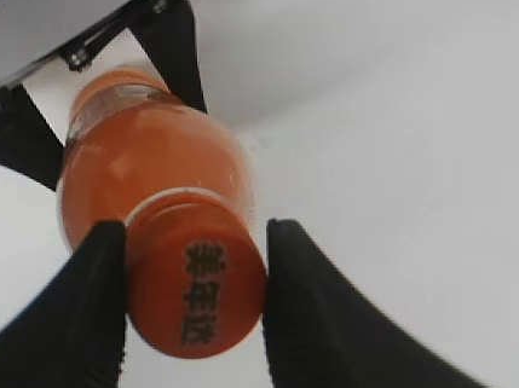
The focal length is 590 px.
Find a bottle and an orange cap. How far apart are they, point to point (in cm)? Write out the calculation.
Bottle: at (150, 164), depth ≈ 14.3 cm
Orange cap: at (194, 270), depth ≈ 10.8 cm
Offset in the image plane ≈ 2.1 cm
Depth offset = 14.3 − 10.8 = 3.5 cm
Distance = √(offset in the image plane² + depth offset²) = √(2.1² + 3.5²) = 4.1 cm
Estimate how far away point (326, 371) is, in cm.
7.4
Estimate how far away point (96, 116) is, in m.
0.187
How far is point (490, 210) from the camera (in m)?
0.404
